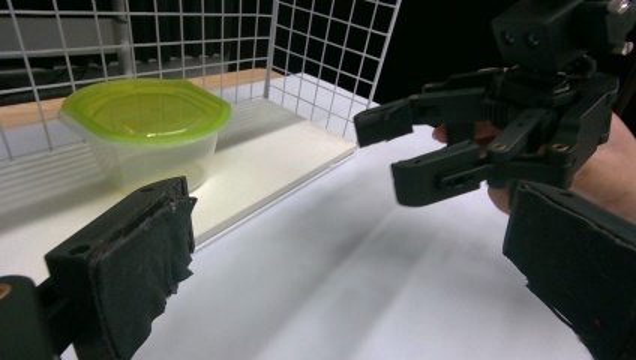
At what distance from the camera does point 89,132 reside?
0.641 feet

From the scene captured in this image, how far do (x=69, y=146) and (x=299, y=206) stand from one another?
0.205 meters

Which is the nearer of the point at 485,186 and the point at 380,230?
the point at 380,230

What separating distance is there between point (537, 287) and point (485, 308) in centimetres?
19.6

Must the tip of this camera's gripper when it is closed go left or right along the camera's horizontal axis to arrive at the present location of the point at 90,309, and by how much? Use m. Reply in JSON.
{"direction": "left", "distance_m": 0.049}

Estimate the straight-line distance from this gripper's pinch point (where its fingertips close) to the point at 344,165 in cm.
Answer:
26.7

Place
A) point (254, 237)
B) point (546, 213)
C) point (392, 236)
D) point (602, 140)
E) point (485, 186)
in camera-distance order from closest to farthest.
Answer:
point (546, 213)
point (602, 140)
point (254, 237)
point (392, 236)
point (485, 186)

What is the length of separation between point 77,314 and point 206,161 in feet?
0.682

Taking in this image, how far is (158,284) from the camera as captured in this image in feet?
0.241

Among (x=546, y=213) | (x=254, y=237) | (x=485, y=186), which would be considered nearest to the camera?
(x=546, y=213)

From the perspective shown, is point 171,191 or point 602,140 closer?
point 171,191

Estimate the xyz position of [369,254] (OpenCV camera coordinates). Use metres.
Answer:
(0.043, 0.061, 0.269)

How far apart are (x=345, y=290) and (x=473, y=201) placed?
217 mm

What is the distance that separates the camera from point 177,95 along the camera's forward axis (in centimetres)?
27.1

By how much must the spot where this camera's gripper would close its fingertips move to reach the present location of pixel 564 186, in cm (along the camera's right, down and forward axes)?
(9.7, -0.5, 2.6)

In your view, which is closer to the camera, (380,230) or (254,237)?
(254,237)

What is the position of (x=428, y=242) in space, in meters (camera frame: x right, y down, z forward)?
(0.100, 0.056, 0.296)

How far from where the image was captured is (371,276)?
0.249 m

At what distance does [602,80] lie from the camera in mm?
167

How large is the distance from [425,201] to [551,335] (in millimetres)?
182

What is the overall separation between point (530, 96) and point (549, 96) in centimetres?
1.1

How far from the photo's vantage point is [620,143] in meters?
0.172

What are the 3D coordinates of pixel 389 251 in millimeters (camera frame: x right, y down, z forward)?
(60, 60, 276)

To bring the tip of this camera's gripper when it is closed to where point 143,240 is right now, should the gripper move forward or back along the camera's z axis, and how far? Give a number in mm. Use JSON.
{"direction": "back", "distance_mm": 47}

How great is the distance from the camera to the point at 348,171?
0.370 m

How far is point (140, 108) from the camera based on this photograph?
0.857 ft

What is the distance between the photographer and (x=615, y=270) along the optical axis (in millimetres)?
62
